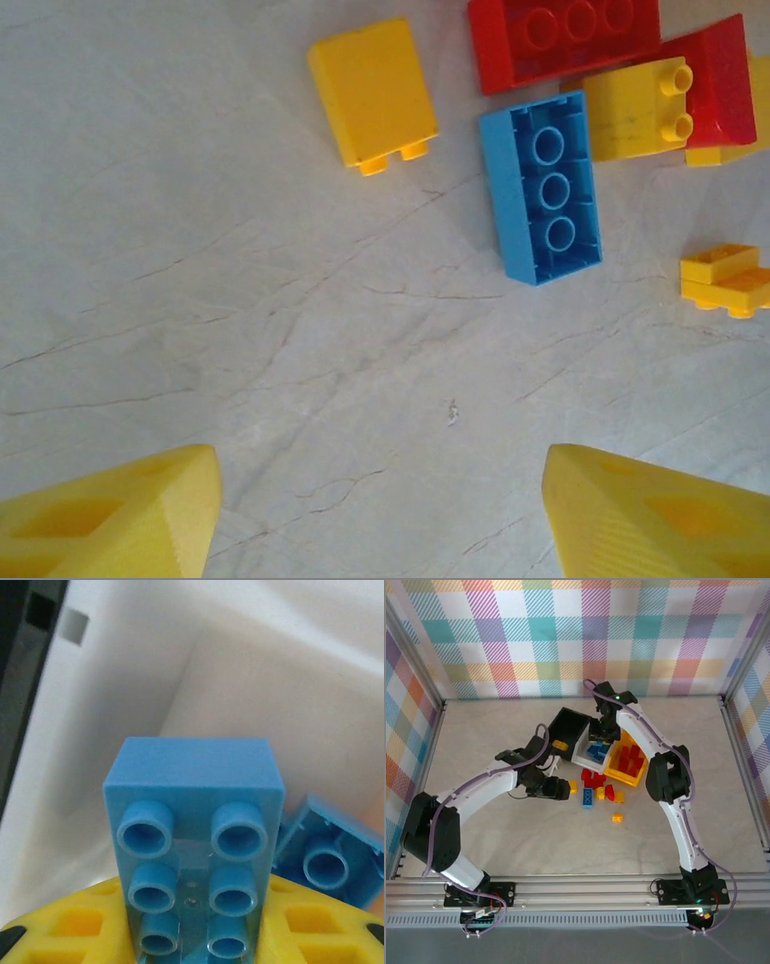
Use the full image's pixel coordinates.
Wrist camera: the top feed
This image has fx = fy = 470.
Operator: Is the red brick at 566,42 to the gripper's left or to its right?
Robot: Right.
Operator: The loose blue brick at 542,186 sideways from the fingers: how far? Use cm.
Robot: Right: 5.7 cm.
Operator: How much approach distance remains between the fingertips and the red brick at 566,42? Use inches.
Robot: 4.4 in.
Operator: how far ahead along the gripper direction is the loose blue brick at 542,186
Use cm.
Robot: 9.7 cm.
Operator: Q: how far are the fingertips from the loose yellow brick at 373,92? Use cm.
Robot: 11.2 cm.
